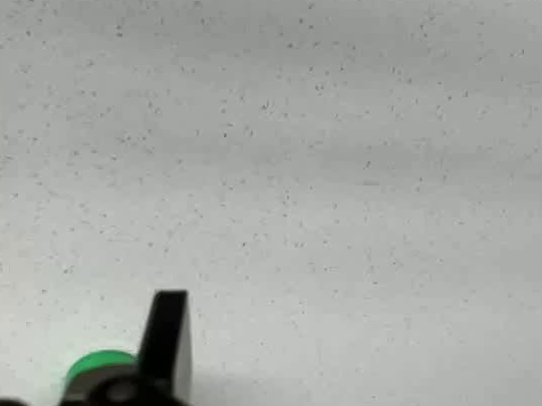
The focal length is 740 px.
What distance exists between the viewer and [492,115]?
498mm

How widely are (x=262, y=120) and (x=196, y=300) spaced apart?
0.138 meters

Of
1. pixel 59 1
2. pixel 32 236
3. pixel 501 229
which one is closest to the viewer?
pixel 59 1

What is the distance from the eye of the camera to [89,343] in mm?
501

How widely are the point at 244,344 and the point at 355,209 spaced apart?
0.432 ft

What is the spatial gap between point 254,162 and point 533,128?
196 mm

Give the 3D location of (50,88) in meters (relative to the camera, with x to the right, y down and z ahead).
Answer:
(-0.122, -0.063, 0.409)

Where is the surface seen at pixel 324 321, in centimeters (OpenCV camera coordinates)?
(4.0, 8.9, 55.1)

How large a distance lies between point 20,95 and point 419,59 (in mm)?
238

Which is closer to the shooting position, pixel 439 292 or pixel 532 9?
pixel 532 9

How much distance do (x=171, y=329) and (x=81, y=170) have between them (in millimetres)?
317

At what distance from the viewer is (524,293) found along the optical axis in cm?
59.3

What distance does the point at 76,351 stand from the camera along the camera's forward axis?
1.645ft

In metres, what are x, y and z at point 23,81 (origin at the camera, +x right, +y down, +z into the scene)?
(-0.135, -0.066, 0.403)

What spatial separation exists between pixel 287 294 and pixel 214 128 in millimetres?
144

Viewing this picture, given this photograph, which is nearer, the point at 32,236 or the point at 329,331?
the point at 32,236

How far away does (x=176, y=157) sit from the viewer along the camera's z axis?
451 millimetres

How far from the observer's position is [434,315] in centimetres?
57.7

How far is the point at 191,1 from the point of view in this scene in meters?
0.407

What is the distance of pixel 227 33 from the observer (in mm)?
422

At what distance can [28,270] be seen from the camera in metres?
0.460

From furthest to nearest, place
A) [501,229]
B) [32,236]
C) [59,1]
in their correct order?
[501,229] → [32,236] → [59,1]

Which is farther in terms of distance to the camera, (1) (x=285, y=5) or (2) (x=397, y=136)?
(2) (x=397, y=136)
